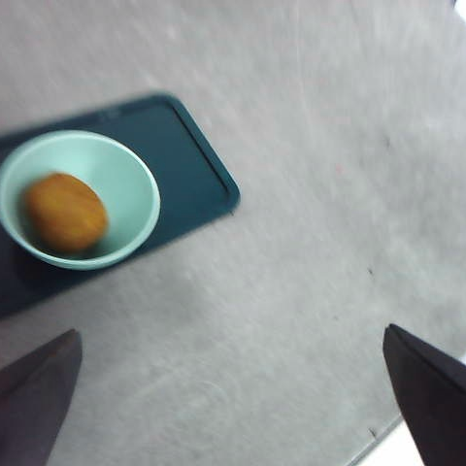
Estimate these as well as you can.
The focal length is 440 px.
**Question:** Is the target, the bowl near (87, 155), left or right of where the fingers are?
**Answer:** left

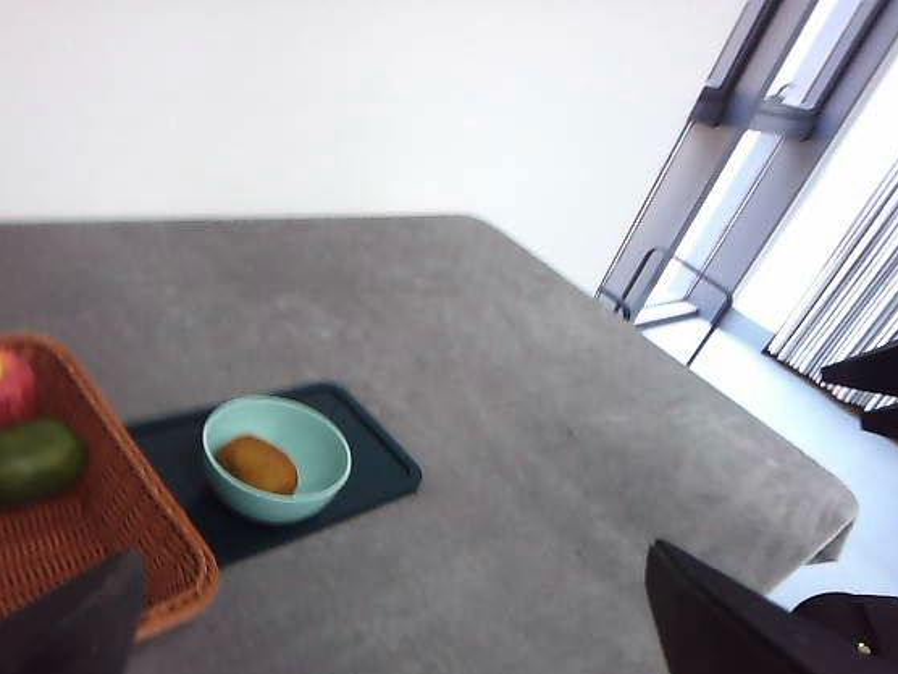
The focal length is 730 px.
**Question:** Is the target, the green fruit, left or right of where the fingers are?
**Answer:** left

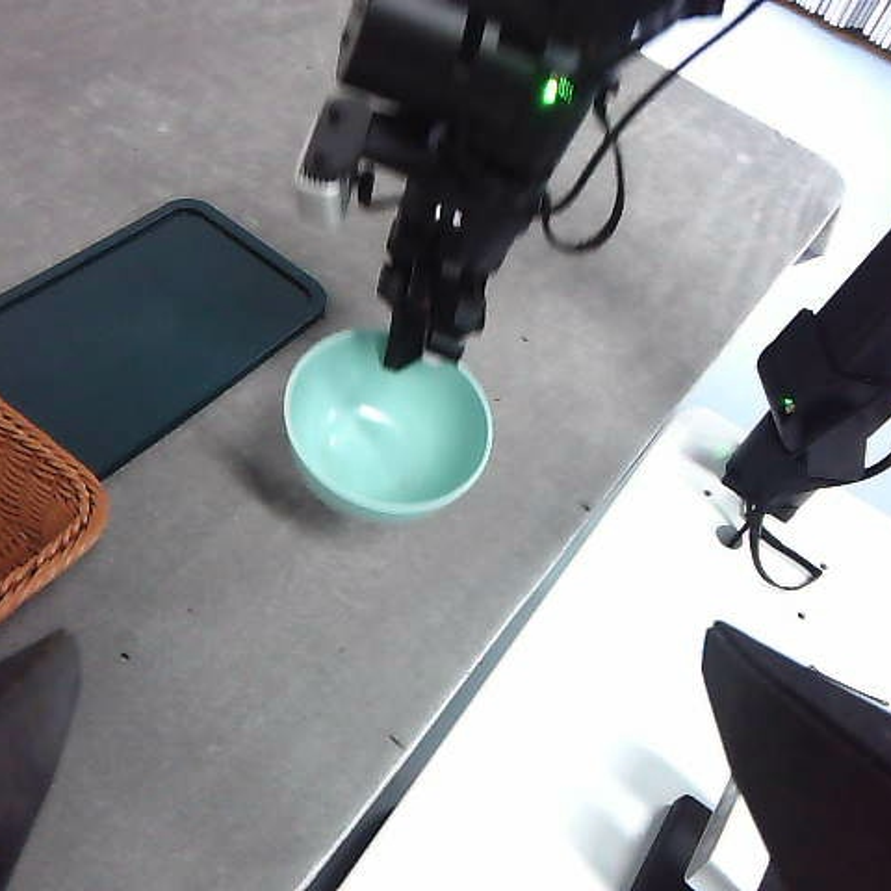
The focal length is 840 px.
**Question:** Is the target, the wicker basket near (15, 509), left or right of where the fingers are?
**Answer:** left

